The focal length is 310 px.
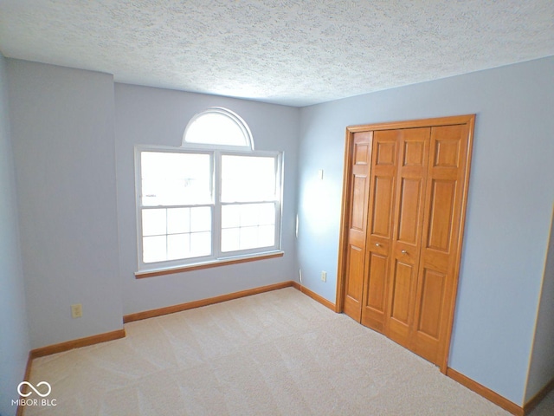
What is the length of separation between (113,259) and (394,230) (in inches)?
102

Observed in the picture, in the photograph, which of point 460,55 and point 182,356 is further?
point 182,356

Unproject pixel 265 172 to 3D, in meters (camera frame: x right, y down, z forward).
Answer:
(-0.15, -0.45, 3.97)

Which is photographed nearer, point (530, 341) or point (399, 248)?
point (530, 341)

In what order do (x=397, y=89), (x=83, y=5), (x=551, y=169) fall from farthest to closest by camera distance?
(x=397, y=89) > (x=551, y=169) > (x=83, y=5)

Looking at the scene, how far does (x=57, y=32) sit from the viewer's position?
1783mm

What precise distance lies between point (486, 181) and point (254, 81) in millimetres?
1990

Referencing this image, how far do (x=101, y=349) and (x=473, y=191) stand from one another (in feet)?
10.8

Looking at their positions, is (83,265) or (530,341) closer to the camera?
(530,341)

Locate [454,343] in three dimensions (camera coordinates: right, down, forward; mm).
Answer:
(1414, 1077, 2480)

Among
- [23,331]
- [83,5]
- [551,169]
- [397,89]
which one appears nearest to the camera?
[83,5]

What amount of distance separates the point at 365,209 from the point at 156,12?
8.02ft

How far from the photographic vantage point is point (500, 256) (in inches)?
86.1

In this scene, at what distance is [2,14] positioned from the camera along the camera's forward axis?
156 cm

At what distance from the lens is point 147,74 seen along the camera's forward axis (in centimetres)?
260

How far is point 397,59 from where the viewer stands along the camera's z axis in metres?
2.07

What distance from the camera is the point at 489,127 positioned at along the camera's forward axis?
7.25ft

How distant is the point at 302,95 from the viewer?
325cm

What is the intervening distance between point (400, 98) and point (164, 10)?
2102 millimetres

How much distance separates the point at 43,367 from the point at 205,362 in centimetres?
124

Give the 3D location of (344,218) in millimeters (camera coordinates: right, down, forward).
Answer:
(744, 118, 3414)

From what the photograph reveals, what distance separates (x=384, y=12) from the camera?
1443 millimetres

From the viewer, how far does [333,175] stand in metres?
3.53
